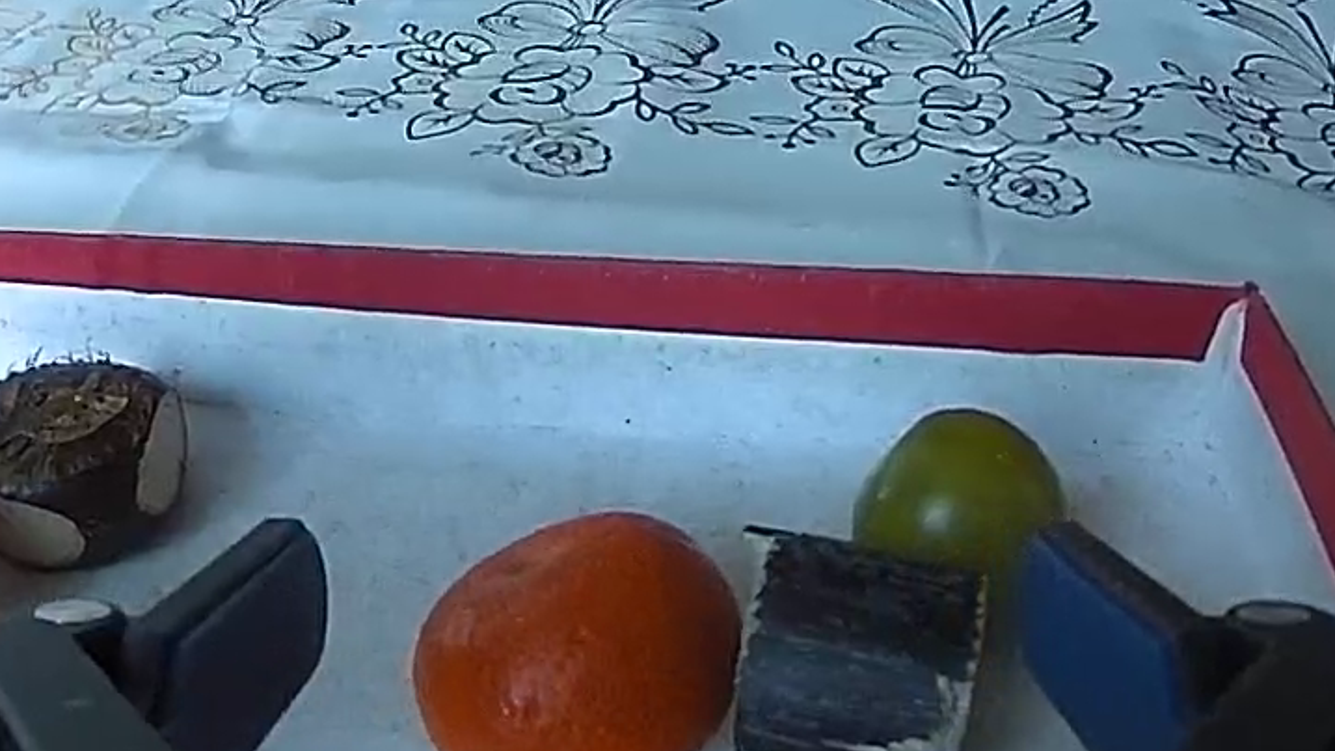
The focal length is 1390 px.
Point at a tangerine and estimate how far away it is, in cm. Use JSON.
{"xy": [574, 668], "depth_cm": 16.0}
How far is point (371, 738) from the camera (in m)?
0.190
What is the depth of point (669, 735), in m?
0.164
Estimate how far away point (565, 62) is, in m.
0.411
